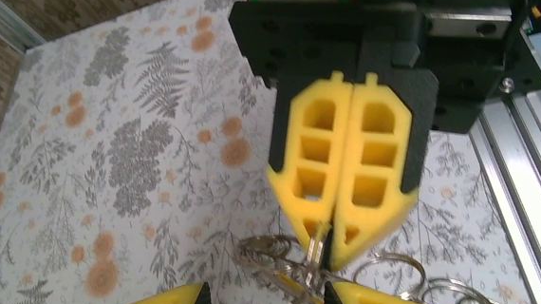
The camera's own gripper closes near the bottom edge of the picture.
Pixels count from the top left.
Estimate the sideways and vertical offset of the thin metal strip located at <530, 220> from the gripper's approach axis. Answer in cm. 23.6 cm right; 11.4 cm down
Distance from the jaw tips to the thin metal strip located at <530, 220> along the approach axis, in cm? ~20.1 cm
